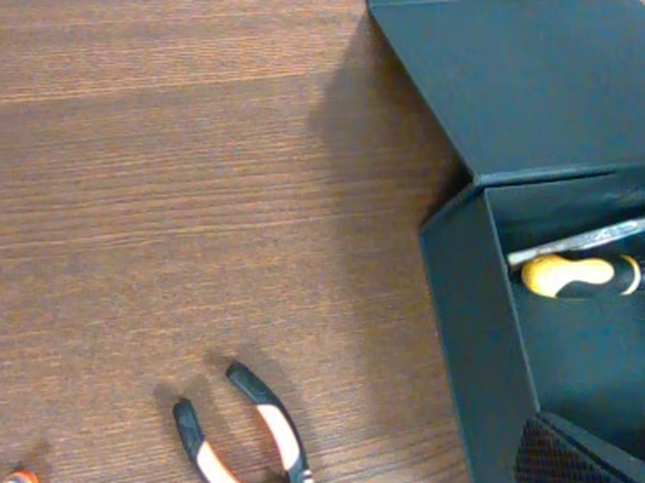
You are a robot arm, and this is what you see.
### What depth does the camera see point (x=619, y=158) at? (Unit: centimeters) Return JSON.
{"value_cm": 31.9}

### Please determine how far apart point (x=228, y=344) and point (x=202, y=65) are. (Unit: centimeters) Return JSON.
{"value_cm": 18.7}

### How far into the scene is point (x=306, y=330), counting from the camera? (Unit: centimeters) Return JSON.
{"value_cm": 34.1}

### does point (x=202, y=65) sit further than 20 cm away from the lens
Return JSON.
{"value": true}

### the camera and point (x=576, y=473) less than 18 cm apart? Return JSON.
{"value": true}

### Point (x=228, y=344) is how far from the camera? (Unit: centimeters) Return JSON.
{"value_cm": 33.0}

